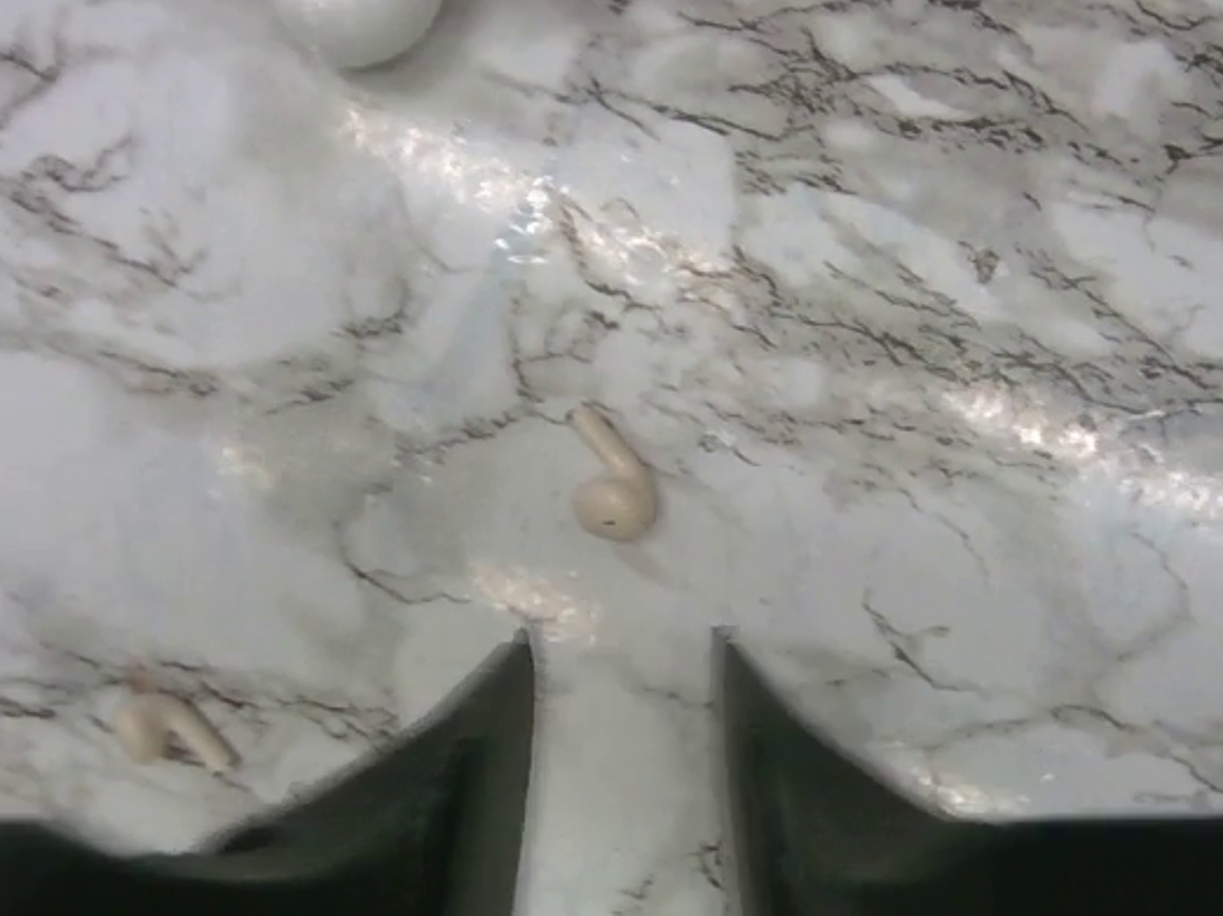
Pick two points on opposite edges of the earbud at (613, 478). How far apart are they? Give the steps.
Physical size: about 2.6 cm
Edges: (613, 429), (613, 539)
Size in pixels = 539 - 429 = 110 px
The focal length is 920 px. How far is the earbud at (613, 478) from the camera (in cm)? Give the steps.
Depth = focal length * physical size / size in pixels = 920 * 2.6 / 110 = 21.7 cm
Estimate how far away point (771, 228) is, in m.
0.20
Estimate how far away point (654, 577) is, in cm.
21.6
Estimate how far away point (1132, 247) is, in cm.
19.2
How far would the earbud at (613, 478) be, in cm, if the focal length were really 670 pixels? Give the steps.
Depth = focal length * physical size / size in pixels = 670 * 2.6 / 110 = 15.8 cm
